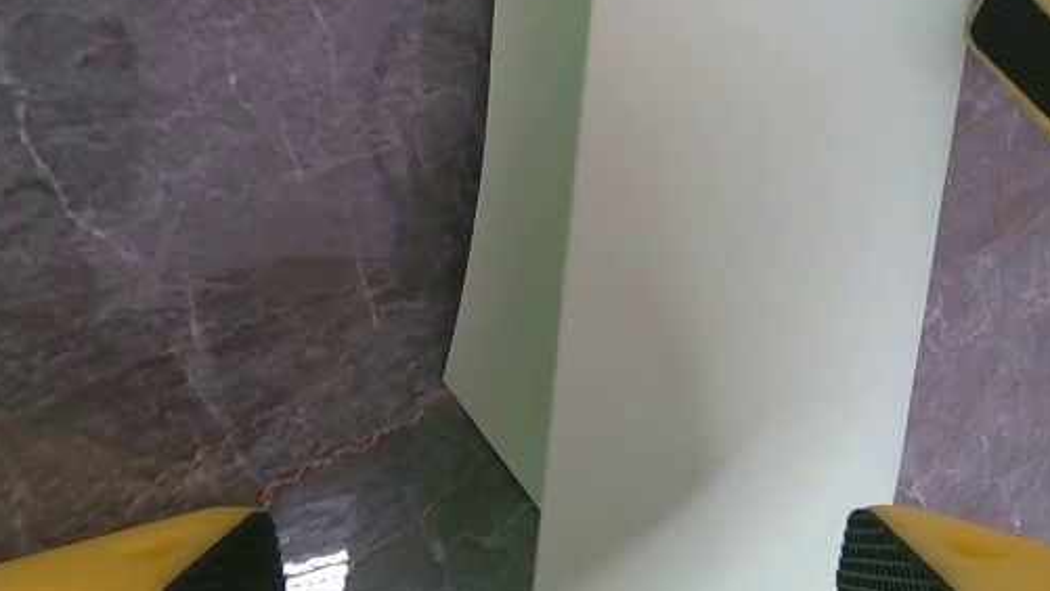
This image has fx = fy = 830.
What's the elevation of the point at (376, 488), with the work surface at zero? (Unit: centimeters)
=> Approx. 0.0 cm.
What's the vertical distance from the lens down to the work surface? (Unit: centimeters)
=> Approx. 9.1 cm.
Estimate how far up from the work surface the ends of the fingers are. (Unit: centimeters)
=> Approx. 1.9 cm.
